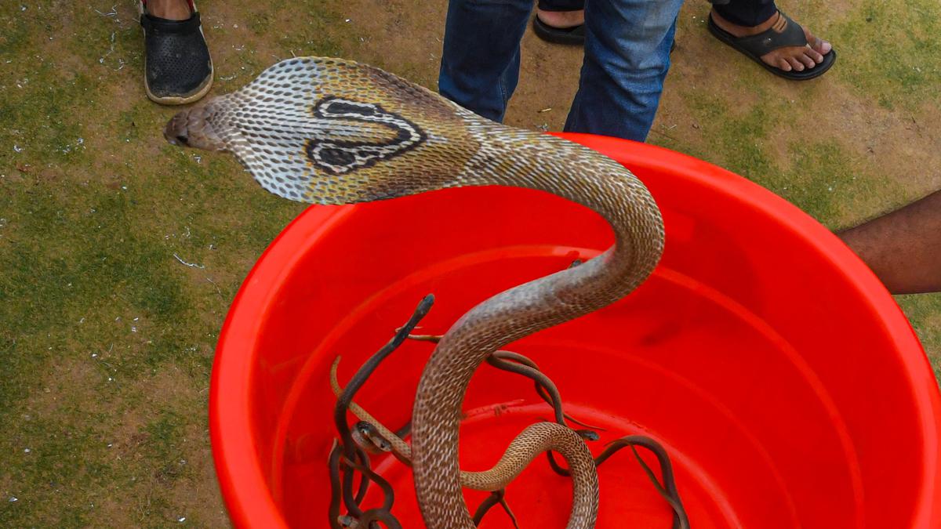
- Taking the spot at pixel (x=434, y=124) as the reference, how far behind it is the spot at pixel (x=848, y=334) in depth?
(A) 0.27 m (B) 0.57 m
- (A) 0.27 m
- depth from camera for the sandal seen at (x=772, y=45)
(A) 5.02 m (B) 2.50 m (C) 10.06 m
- (B) 2.50 m
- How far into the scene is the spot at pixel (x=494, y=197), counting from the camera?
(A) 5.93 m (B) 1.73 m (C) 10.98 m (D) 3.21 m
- (B) 1.73 m
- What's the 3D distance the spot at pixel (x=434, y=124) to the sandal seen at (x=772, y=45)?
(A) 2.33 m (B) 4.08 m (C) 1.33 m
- (C) 1.33 m
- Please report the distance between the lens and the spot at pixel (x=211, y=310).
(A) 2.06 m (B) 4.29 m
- (A) 2.06 m
